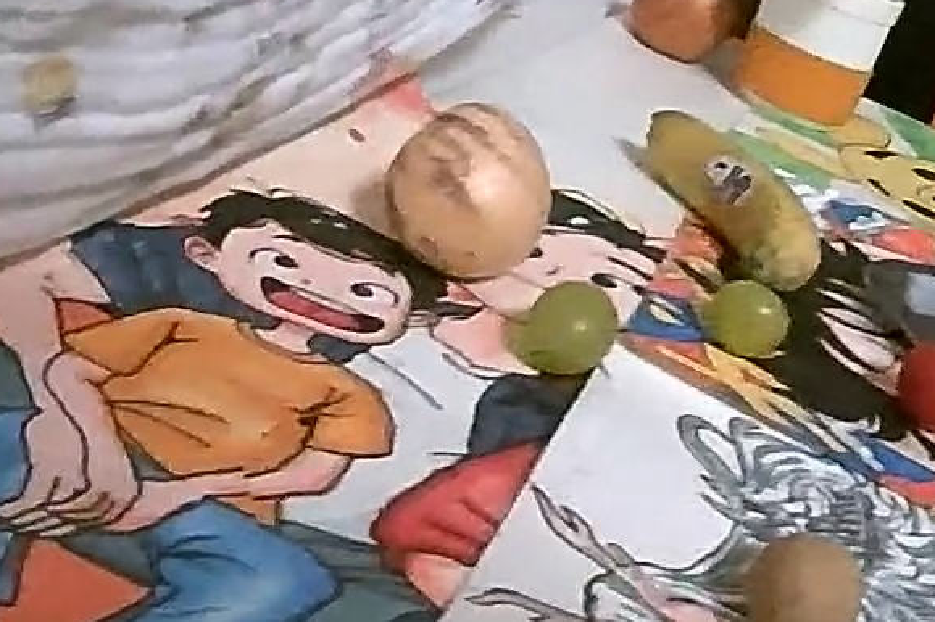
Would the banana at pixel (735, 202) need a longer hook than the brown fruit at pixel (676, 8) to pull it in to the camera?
no
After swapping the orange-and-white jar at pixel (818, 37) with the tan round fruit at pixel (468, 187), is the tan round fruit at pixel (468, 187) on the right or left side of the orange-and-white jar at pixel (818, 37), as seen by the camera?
right
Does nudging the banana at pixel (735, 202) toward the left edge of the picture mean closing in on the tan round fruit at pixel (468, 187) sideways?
yes
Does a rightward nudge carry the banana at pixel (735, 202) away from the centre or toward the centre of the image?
away from the centre
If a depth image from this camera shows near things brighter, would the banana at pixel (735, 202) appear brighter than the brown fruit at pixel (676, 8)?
yes
